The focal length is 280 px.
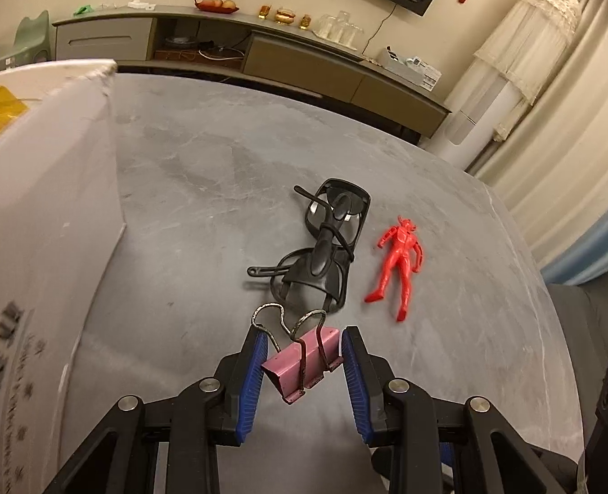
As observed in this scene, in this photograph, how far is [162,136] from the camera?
245mm

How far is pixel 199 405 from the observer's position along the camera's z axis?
65 mm

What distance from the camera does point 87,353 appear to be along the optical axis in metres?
0.115

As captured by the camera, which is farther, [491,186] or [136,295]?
[491,186]

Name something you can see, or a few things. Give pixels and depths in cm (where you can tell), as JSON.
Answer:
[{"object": "white box", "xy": [29, 244]}, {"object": "clip", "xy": [304, 363], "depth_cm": 10.9}, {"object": "black glasses", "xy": [326, 249]}, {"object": "grey worktop", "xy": [196, 208], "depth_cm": 20.7}]

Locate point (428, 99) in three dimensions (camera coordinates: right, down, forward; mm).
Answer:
(704, -850, 1303)

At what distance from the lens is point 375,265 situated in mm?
239

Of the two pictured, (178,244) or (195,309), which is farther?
(178,244)

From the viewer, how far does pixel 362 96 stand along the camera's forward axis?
1.277m

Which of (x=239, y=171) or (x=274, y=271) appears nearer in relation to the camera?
(x=274, y=271)

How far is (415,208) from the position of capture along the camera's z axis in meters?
0.331

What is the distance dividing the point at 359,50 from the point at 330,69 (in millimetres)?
408

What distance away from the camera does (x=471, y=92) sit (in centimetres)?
124.8

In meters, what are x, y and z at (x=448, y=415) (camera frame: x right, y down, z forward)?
(0.045, 0.051, 0.064)

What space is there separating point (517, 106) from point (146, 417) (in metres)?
1.992

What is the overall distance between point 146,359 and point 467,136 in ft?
6.060

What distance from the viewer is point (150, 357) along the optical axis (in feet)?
0.430

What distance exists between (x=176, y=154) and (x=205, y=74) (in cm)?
135.2
